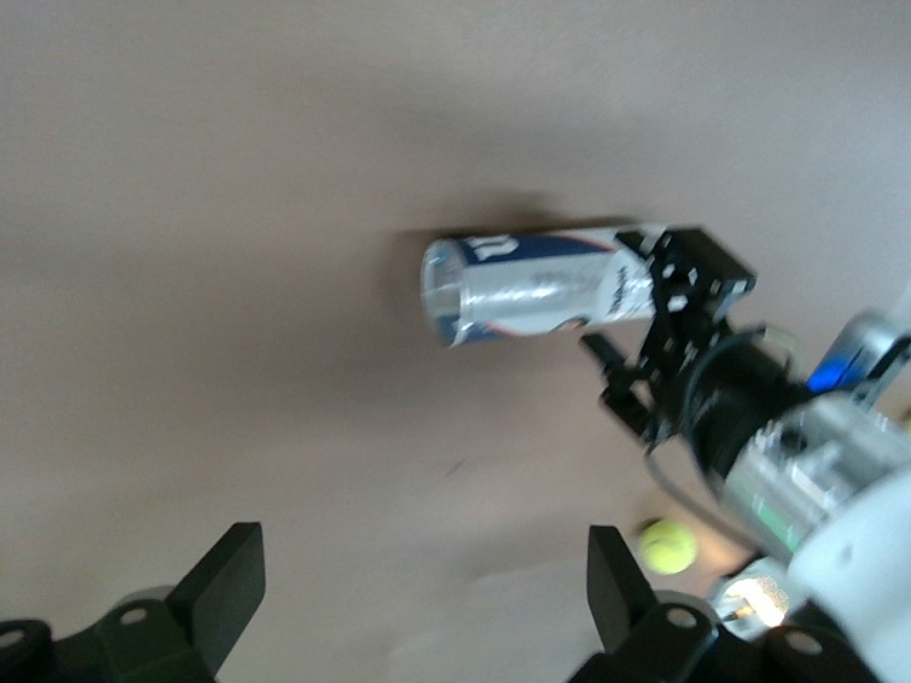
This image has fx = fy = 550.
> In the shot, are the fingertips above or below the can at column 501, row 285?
Below.
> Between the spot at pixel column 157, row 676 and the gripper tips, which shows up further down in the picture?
The spot at pixel column 157, row 676.
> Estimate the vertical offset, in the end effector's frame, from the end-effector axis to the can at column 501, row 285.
3.4 inches up.
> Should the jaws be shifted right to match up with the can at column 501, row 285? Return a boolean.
True
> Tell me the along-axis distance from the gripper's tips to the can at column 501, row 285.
8.1 inches.
